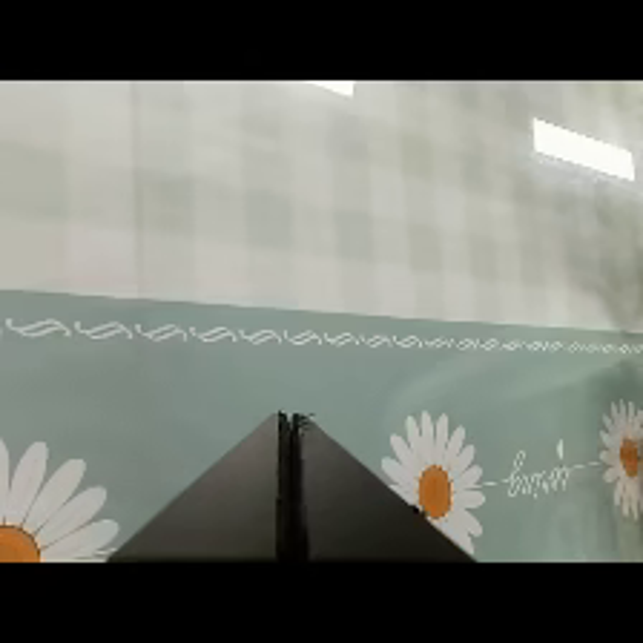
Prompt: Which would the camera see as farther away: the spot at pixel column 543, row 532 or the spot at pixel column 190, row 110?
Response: That would be the spot at pixel column 543, row 532.

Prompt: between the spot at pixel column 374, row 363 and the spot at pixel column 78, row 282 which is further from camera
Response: I'd go with the spot at pixel column 374, row 363.

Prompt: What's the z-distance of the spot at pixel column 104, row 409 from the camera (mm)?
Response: Looks like 361 millimetres.

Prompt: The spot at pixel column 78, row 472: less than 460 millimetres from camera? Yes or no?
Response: Yes.

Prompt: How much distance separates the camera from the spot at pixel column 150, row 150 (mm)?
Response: Somewhere near 403 millimetres.

